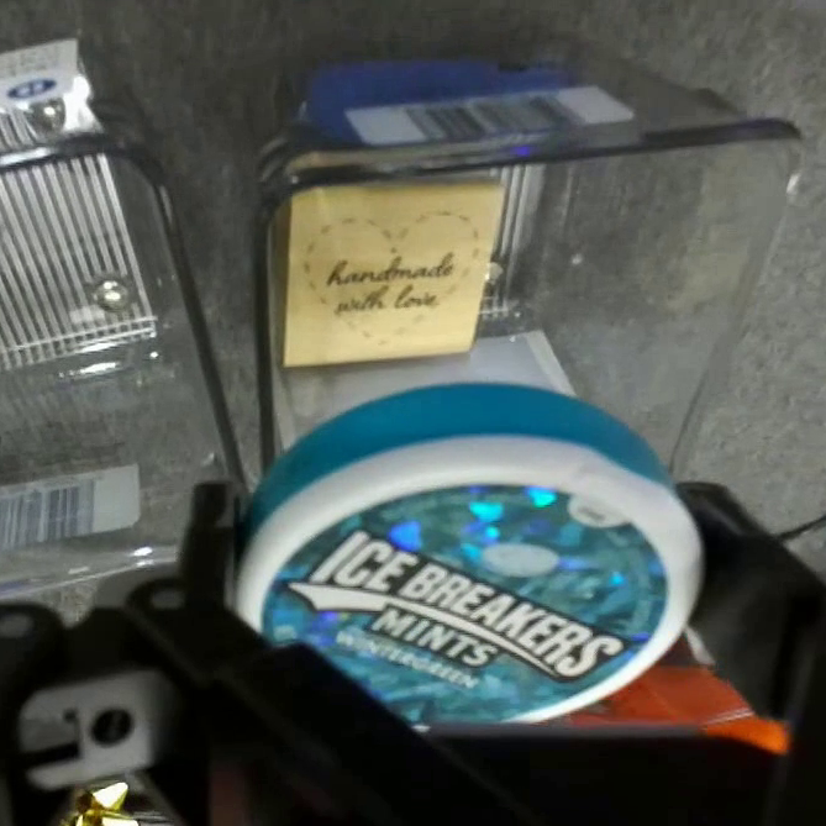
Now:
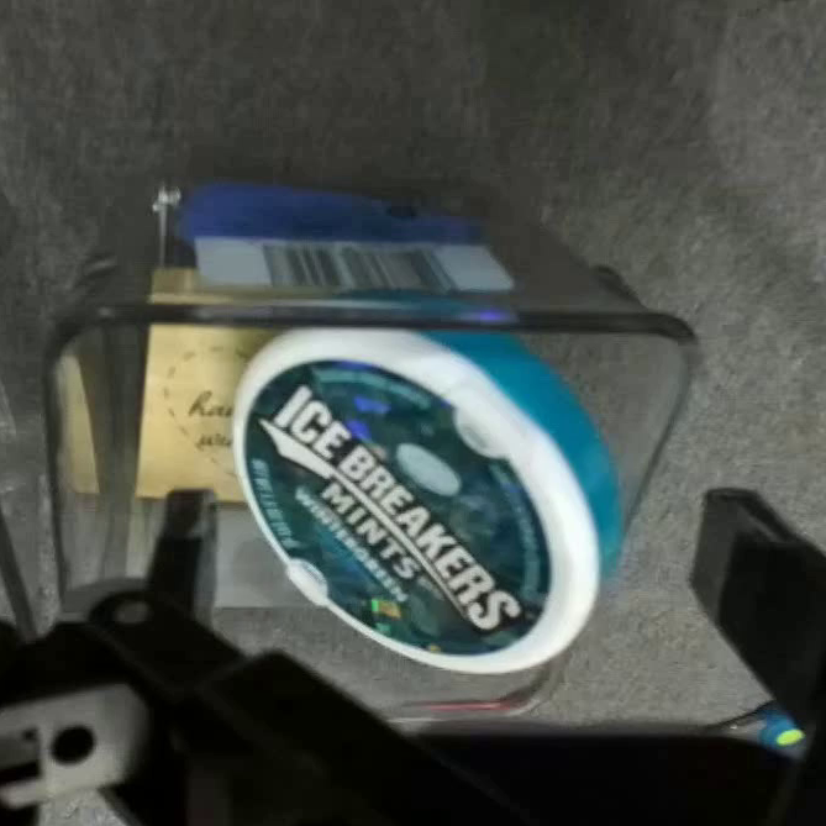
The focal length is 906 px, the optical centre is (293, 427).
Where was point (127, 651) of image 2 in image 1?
on the gripper
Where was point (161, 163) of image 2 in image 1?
[278, 55]
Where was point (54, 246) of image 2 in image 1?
[188, 145]
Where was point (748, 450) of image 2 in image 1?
[819, 262]
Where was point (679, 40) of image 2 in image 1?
out of view
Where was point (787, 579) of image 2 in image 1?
on the gripper
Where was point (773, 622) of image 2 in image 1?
on the gripper
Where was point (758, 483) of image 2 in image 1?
out of view
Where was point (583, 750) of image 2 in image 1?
on the gripper
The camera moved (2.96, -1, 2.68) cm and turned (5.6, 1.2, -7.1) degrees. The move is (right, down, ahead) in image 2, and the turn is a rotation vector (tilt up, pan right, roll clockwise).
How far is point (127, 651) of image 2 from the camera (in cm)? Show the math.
In image 1: it moves with the camera, so can't triangulate
Depth ≈ 10.7 cm
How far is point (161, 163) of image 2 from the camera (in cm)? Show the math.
In image 1: (278, 55)
Lens distortion: small
Corrected for the turn = (278, 55) rotated by (-5.6, -1.2, 7.1) degrees = (299, 154)
Shift in x = 299 − 161 = 138 px
Pixels from centre = 299 − 293 = 6 px
Depth = (focal length × move right − pixels from centre × move ahead) ÷ shift = (906 × 2.96 − 6 × 2.68) ÷ 138 = (2681.76 − 16.08) ÷ 138 = 2665.68 ÷ 138 = 19.3 cm
